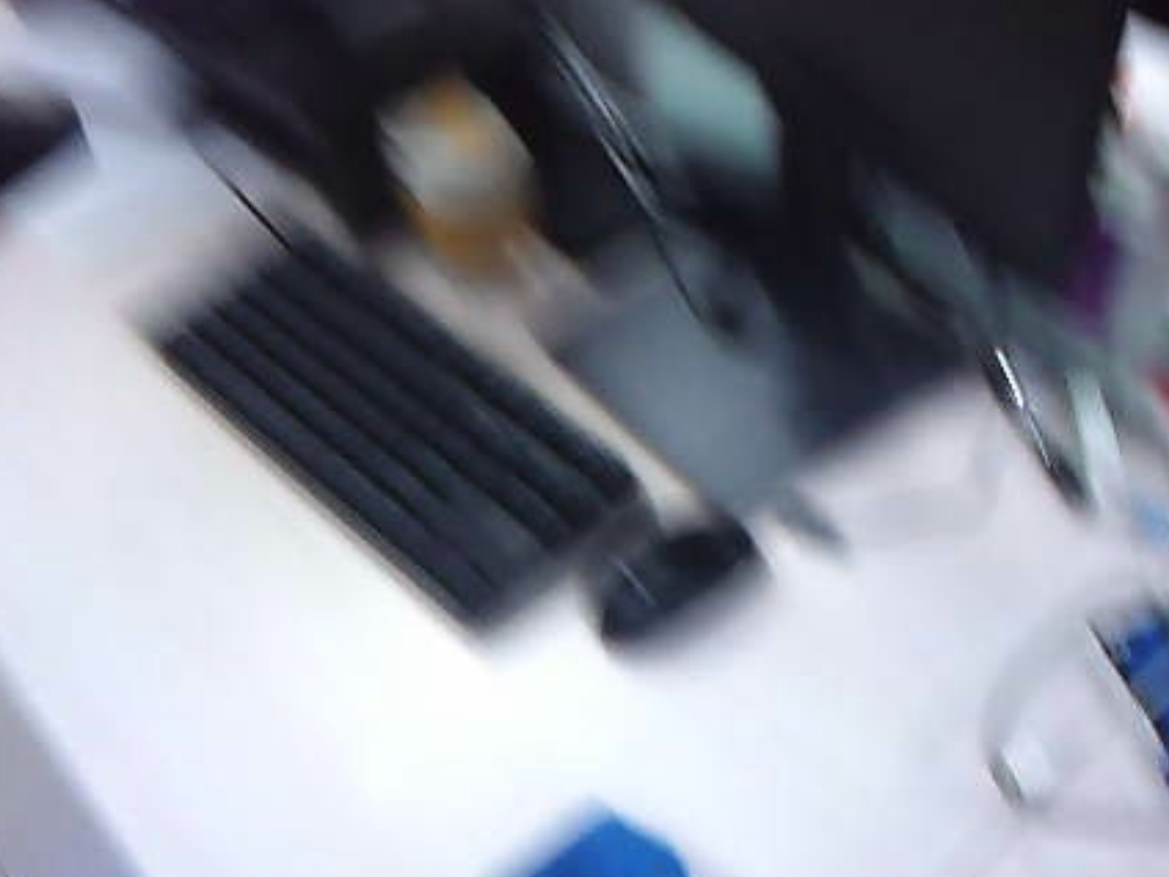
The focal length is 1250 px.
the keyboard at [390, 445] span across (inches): 5.5
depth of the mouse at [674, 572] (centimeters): 71.7
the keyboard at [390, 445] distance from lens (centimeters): 77.9
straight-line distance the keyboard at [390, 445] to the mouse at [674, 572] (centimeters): 20.4
